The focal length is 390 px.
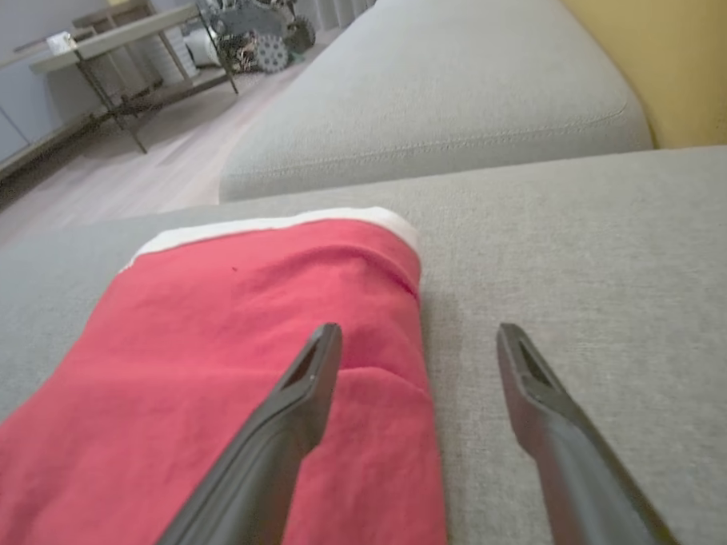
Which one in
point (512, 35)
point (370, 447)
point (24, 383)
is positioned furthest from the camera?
point (512, 35)

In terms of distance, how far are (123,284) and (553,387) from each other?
171 millimetres

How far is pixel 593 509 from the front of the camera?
0.055 metres

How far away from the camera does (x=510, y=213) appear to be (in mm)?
240

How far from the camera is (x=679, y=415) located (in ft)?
0.392

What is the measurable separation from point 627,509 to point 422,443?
7.2 cm

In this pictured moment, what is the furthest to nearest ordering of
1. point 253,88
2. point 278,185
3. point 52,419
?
point 253,88 → point 278,185 → point 52,419

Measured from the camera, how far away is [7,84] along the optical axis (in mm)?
1979

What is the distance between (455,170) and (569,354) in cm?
34.5

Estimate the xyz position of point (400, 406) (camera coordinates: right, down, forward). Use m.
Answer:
(0.012, 0.042, 0.121)

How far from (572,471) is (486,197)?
0.734 ft

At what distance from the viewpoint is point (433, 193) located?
291 mm

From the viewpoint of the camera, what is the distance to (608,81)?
460mm

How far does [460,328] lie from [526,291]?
0.038 meters

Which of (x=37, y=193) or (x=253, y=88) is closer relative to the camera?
(x=37, y=193)

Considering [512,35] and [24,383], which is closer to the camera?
[24,383]

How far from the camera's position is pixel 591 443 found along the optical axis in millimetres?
66

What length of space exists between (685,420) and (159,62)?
11.965 ft

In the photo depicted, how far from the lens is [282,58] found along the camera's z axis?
2606mm

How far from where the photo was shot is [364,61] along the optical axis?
67.6 cm

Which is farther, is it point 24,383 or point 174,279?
point 24,383

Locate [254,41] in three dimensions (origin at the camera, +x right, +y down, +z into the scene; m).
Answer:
(-0.680, -1.468, 2.696)

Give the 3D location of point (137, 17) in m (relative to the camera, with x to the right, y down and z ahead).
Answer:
(-1.398, -1.586, 2.690)
